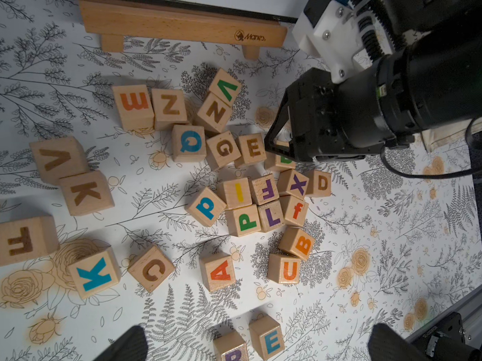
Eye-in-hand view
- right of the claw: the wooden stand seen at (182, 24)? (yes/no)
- no
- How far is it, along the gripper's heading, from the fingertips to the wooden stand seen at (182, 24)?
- 19.2 centimetres
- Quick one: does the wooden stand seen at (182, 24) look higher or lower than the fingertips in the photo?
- higher
